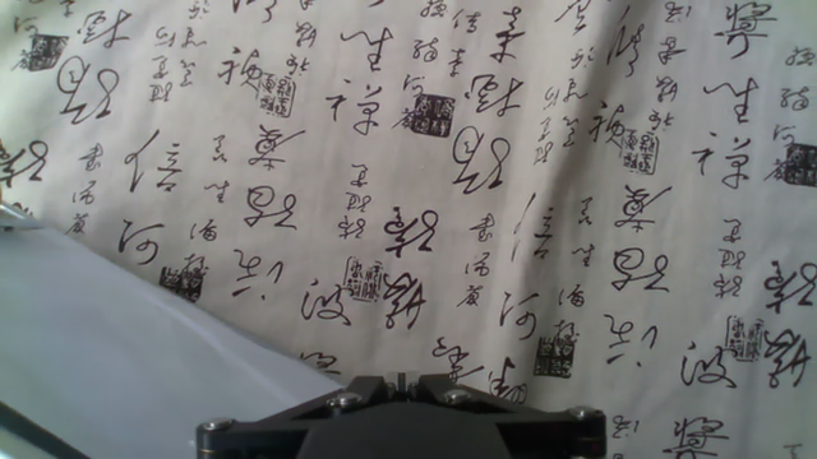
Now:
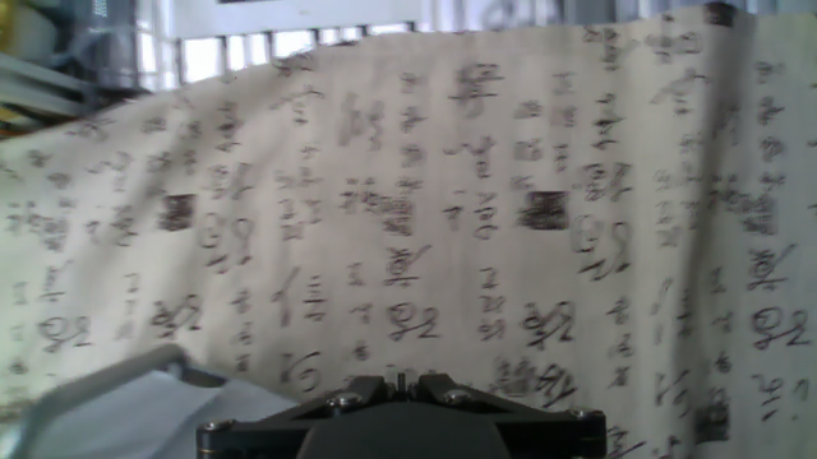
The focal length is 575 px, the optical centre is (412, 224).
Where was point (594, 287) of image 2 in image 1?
[463, 200]
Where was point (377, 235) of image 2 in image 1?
[251, 111]
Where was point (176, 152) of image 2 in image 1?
out of view
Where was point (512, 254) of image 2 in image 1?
[387, 154]
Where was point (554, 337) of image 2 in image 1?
[413, 245]
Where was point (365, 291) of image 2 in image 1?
[226, 167]
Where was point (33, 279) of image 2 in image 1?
out of view
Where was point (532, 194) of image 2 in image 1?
[420, 96]
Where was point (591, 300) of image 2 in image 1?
[458, 213]
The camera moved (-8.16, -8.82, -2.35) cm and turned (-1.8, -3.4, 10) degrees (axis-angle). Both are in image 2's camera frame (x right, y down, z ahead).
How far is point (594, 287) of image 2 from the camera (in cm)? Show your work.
In image 1: (463, 200)
Lens distortion: small
Corrected for the turn = (463, 200) rotated by (1.8, 3.4, -10) degrees = (491, 170)
Parallax in y = 170 - 287 = -117 px
Pixels from centre = 170 - 224 = -54 px
Depth = (focal length × move down - pixels from centre × move ahead) / parallax = (575 × (-8.82) - (-54) × (-2.35)) / (-117) = (-5071.5 - 126.9) / (-117) = -5198.4 / (-117) = 44.4 cm
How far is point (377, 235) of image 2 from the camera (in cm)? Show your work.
In image 1: (251, 111)
Lens distortion: small
Corrected for the turn = (251, 111) rotated by (1.8, 3.4, -10) degrees = (268, 121)
Parallax in y = 121 - 235 = -114 px
Pixels from centre = 121 - 224 = -103 px
Depth = (focal length × move down - pixels from centre × move ahead) / parallax = (575 × (-8.82) - (-103) × (-2.35)) / (-114) = (-5071.5 - 242.05) / (-114) = -5313.55 / (-114) = 46.6 cm
